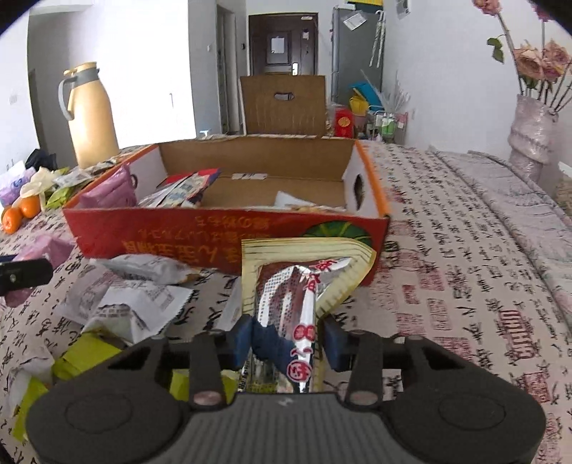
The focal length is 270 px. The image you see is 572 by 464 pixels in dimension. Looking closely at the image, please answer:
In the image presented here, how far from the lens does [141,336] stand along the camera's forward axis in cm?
13.6

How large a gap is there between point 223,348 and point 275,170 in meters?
0.341

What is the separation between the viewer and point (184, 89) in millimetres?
2166

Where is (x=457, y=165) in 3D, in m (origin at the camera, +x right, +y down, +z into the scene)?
(0.375, -0.204, 0.475)

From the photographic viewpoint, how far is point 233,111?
3431 mm

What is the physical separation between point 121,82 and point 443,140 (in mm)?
3128

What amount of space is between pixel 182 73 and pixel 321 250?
2.866m

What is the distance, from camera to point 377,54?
6.882 ft

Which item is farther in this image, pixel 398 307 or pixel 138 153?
pixel 138 153

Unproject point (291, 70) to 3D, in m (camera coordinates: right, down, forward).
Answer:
(0.073, -3.164, 3.675)

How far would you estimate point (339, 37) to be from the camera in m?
2.045

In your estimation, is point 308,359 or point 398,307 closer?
point 308,359

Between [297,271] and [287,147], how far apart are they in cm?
27.9

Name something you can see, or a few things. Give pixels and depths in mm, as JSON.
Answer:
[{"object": "yellow-and-silver packet", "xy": [304, 285], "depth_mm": 129}]

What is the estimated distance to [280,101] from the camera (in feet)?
3.367

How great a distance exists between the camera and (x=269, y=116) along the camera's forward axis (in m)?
1.048

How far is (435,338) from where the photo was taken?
0.574ft
